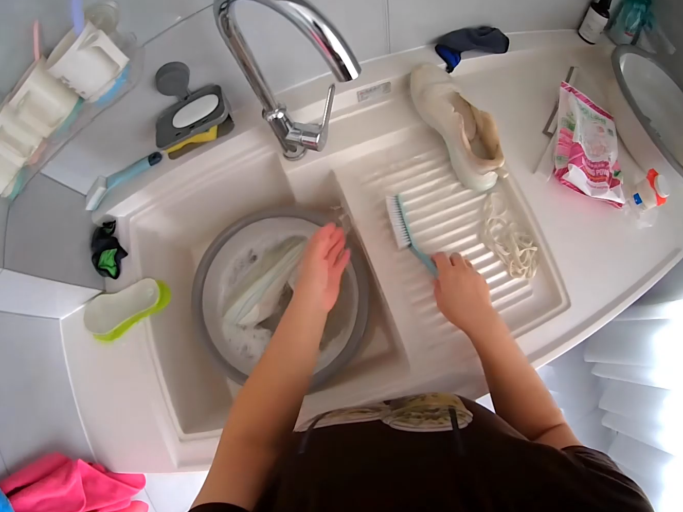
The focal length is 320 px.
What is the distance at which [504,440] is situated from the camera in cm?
21.1

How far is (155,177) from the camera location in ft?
1.862

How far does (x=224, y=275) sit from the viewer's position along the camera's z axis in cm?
69.1

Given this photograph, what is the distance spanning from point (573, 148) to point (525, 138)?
10.4 centimetres

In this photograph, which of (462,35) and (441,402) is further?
(462,35)

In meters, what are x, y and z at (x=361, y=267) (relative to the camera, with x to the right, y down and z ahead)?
(0.036, 0.022, 0.576)

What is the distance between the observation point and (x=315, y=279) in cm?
43.1

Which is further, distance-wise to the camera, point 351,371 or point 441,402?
point 351,371

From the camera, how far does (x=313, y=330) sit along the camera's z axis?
41.1 cm

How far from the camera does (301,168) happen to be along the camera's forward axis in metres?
0.577

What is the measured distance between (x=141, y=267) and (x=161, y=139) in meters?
0.283

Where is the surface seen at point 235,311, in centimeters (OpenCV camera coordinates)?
(-23.2, 12.2, 66.0)

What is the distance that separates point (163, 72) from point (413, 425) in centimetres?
56.3

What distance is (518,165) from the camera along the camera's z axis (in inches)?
19.56

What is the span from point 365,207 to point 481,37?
0.443m

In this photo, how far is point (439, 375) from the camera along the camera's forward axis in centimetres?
45.0

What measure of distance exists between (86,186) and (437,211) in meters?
0.735

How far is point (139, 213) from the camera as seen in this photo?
60.1cm

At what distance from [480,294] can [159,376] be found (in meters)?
0.586

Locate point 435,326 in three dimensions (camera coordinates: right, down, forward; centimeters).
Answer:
(14.8, 11.1, 47.8)
